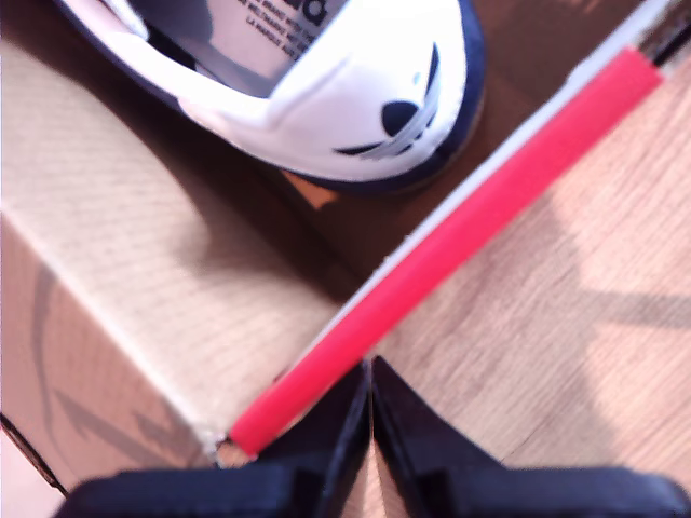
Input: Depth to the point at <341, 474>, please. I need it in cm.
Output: Approx. 8.5 cm
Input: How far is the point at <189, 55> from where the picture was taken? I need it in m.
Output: Approx. 0.158 m
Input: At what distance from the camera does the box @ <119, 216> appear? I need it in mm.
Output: Approx. 102 mm
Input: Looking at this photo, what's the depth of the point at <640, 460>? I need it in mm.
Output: Approx. 172 mm
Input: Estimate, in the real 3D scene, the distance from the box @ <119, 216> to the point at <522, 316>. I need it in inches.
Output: Approx. 5.3 in
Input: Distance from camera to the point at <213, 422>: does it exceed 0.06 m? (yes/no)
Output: Yes
